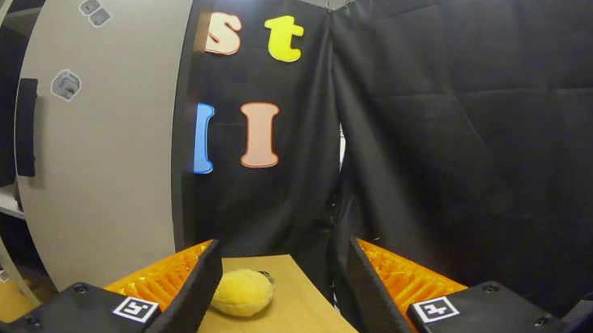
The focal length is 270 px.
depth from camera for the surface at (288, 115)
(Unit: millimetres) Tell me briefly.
Roughly 1164 mm from the viewpoint.
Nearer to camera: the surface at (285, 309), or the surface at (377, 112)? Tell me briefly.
Closer: the surface at (285, 309)
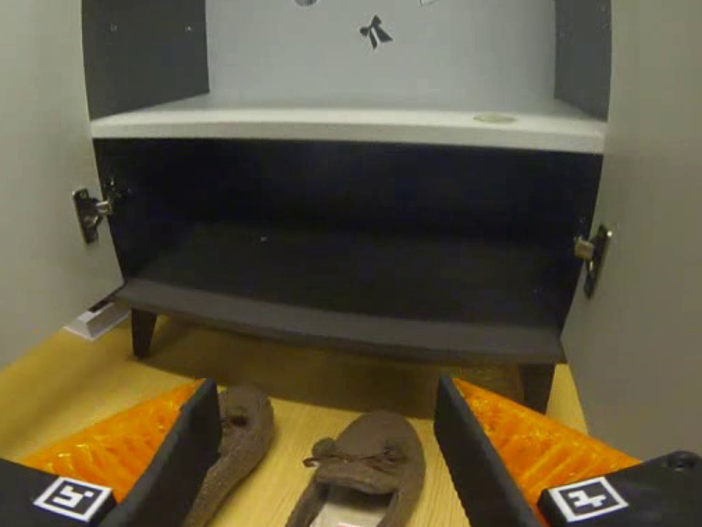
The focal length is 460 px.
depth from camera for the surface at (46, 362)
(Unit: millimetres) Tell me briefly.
Roughly 469 mm from the viewpoint.
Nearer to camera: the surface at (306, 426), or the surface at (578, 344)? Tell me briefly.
Closer: the surface at (578, 344)
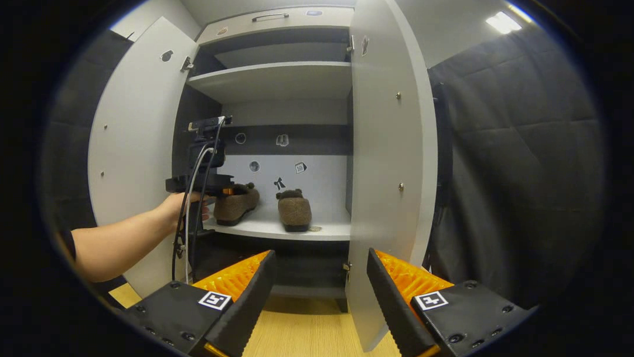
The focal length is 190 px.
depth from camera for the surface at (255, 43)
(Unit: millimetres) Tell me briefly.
Roughly 430 mm from the viewpoint.
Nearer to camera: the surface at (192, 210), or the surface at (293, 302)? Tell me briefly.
Closer: the surface at (192, 210)
